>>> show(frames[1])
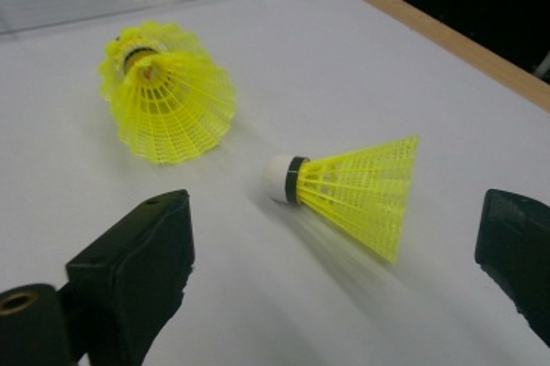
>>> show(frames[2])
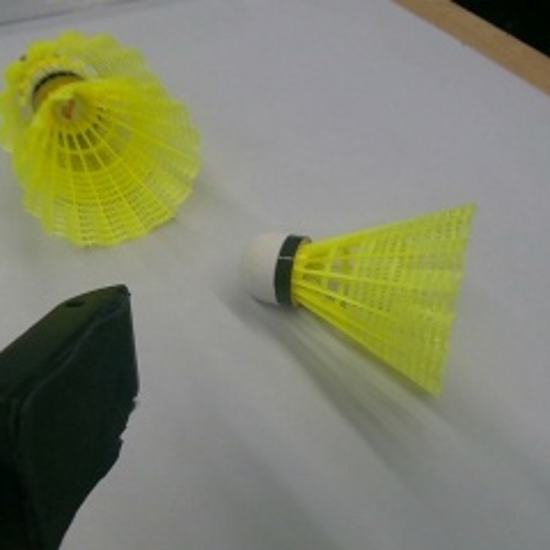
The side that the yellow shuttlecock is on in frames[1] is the left.
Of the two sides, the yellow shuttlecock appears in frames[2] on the left.
